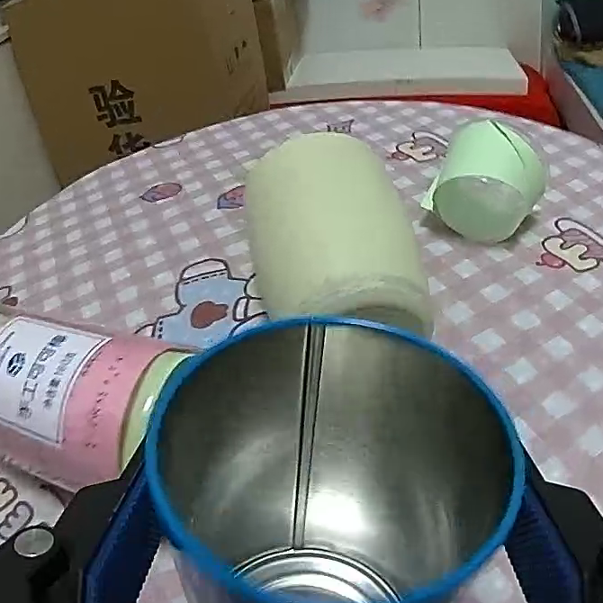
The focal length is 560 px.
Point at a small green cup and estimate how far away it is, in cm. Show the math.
Pixel: (485, 191)
Edges: (445, 154), (531, 212)
Apparent size = sqrt((531 - 445)^2 + (212 - 154)^2) = 104 px
True size ≈ 5.7 cm
Distance from the camera = focal length * true size / apparent size = 560 * 5.7 / 104 = 30.7 cm
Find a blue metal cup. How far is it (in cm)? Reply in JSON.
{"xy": [328, 519], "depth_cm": 14.5}
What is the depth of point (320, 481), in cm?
14.4
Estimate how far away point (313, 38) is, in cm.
157.8
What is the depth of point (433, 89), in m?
1.341
